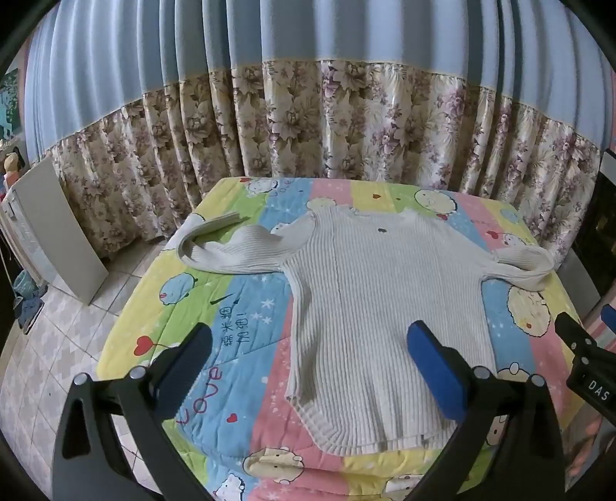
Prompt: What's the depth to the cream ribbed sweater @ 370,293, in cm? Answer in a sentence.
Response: The cream ribbed sweater @ 370,293 is at a depth of 38.4cm.

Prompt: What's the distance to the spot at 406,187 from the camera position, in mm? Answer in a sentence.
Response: The camera is separated from the spot at 406,187 by 683mm.

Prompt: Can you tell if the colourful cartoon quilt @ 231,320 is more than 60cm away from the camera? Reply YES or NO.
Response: NO

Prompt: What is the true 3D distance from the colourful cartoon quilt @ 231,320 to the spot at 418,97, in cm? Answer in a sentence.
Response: The distance from the colourful cartoon quilt @ 231,320 to the spot at 418,97 is 91.8cm.

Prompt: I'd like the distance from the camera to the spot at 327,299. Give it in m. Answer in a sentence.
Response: In camera coordinates, the spot at 327,299 has a depth of 0.375m.

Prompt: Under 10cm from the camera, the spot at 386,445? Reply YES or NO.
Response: NO

